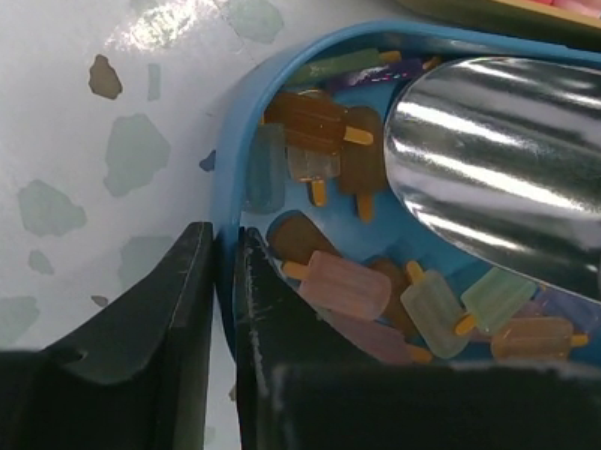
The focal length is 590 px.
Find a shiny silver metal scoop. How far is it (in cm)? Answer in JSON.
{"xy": [513, 153], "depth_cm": 14.2}
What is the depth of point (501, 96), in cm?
14.6
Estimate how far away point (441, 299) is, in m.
0.180
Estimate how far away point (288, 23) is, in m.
0.175
